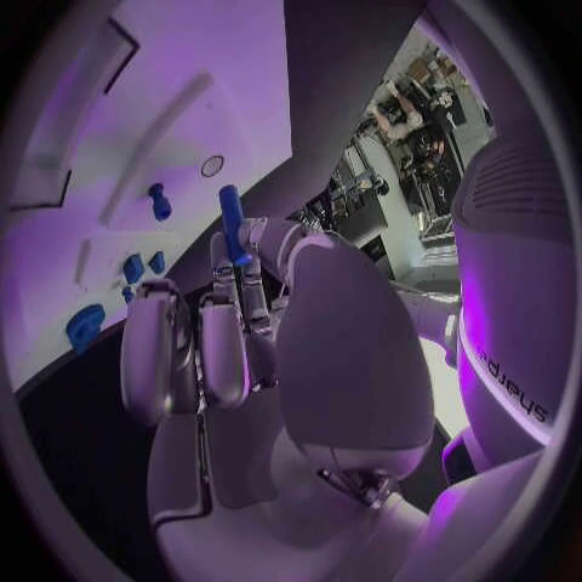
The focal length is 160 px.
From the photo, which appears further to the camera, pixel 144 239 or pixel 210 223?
pixel 210 223

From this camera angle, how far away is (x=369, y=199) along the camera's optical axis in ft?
4.02

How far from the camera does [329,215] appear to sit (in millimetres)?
759

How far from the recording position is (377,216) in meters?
1.23

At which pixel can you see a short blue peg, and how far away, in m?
[159,201], 0.090 m

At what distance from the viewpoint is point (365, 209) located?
1.25 metres

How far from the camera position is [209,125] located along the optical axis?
0.08 meters

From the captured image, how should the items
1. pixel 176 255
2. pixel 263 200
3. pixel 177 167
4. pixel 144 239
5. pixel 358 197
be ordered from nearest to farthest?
pixel 177 167
pixel 144 239
pixel 176 255
pixel 263 200
pixel 358 197

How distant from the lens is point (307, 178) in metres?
0.35

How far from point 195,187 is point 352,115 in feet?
0.78

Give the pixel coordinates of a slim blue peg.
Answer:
[233,226]

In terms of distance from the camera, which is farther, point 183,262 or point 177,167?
point 183,262

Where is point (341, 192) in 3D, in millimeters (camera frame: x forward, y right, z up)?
(1221, 447, 650)

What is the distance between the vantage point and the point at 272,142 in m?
0.15

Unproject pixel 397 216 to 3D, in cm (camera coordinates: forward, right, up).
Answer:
(232.6, 188.3, 101.1)

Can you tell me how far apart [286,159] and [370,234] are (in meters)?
1.32

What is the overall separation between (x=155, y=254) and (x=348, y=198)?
4.734 feet

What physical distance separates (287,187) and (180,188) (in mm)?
252

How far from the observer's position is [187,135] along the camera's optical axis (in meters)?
0.08
